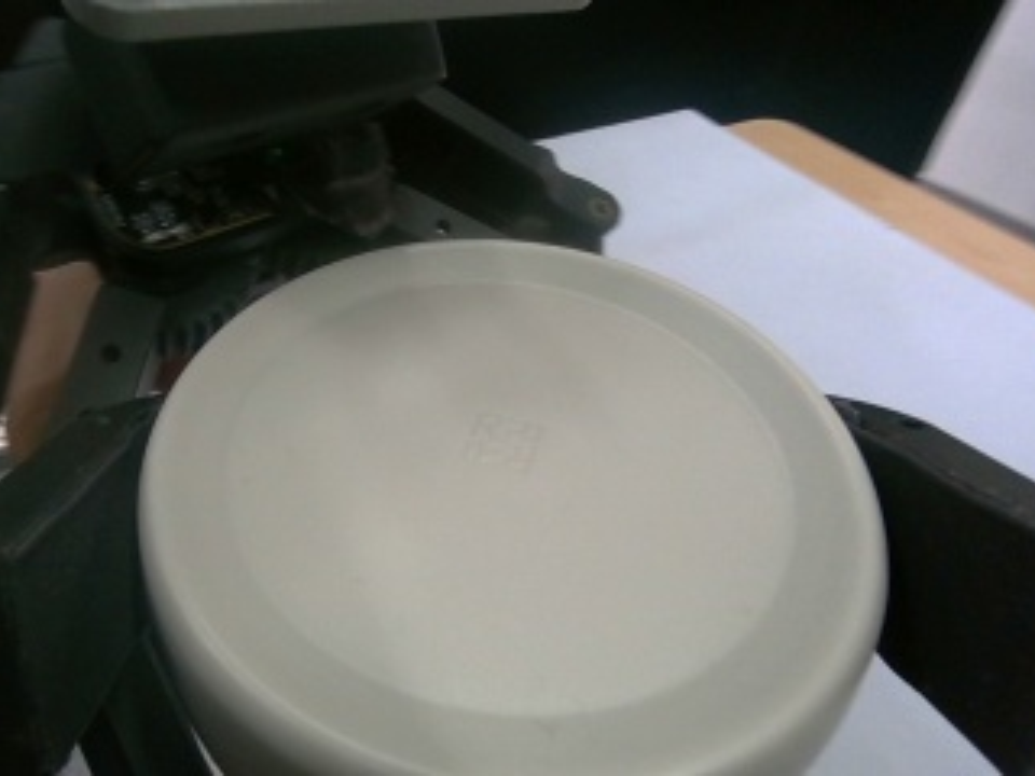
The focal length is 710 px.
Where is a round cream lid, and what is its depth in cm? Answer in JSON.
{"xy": [515, 544], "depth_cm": 6.9}
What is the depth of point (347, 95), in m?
0.091
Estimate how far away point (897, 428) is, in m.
0.079
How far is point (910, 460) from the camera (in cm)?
7.3
